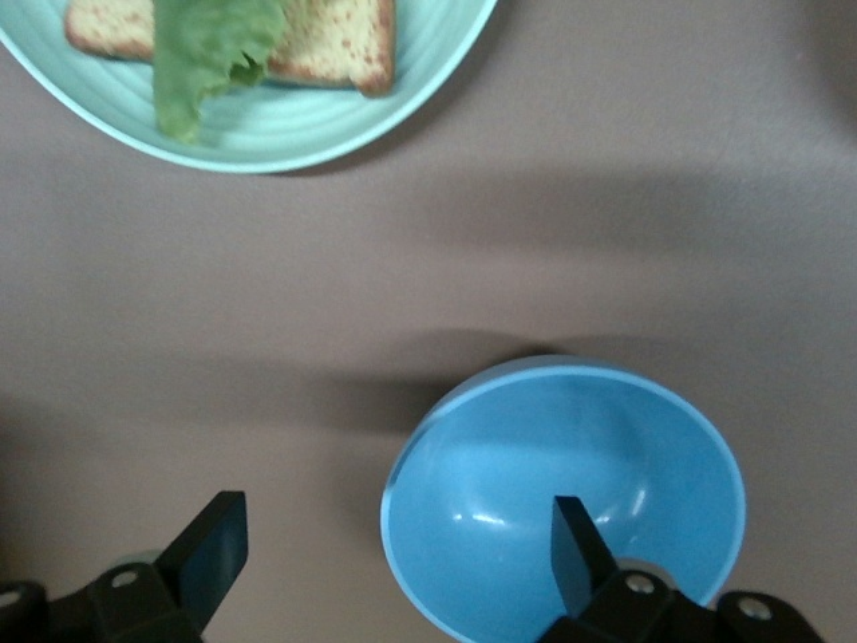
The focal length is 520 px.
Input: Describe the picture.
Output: A robot gripper is over a grayish surface, with one finger over a blue bowl, and a mint-green plate holding bread and a lettuce leaf is at the top left.
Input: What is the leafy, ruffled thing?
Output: A lettuce leaf
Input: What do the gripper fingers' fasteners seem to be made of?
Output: They seem to be made of metal.
Input: The blue bowl at column 522, row 449 closer than 4 cm to the fingertips? Return a boolean.
Output: false
Input: How far are the pincers' tips from the plate at column 269, row 121? Round it.
Output: about 16 cm
